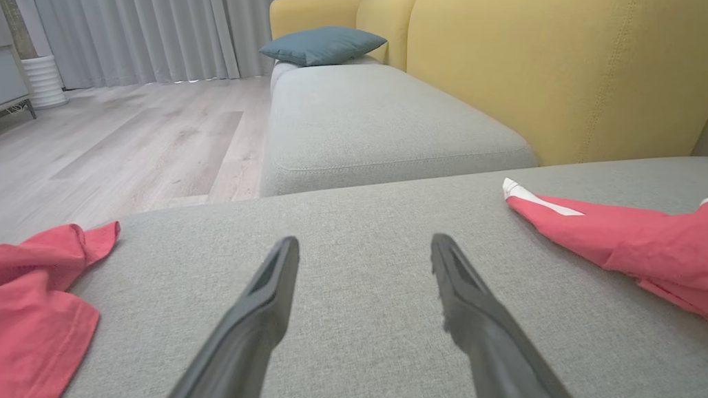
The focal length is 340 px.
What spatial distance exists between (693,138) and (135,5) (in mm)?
3999

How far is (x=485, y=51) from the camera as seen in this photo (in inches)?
36.22

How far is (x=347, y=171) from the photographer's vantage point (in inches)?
24.29

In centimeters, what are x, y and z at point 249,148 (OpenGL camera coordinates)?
(-51.4, 24.9, -168.7)

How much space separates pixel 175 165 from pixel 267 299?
5.418 ft

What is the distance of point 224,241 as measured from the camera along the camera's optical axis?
1.146 feet

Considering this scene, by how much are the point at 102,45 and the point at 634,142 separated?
412.0cm

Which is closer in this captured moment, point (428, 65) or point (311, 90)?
point (311, 90)

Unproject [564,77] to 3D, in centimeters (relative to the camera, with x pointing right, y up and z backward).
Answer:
(41.1, 23.8, -64.9)

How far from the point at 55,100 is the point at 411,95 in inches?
119.79

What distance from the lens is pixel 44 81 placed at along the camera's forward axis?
8.344 feet

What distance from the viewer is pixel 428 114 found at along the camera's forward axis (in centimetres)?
77.0

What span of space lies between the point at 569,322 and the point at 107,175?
1.73 m

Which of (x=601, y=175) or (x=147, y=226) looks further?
(x=601, y=175)

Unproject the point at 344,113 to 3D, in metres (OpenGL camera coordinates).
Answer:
(-0.021, 0.198, -0.788)

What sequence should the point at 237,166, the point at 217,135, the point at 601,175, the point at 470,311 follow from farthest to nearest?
1. the point at 217,135
2. the point at 237,166
3. the point at 601,175
4. the point at 470,311

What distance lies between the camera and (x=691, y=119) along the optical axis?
0.62 meters

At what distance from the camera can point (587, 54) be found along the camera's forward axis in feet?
1.96

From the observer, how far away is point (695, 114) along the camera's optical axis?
24.28 inches

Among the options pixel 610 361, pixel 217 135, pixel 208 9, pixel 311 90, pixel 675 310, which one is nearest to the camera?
pixel 610 361

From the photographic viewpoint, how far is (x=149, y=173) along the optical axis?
144.8 cm

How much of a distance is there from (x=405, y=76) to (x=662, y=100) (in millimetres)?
857
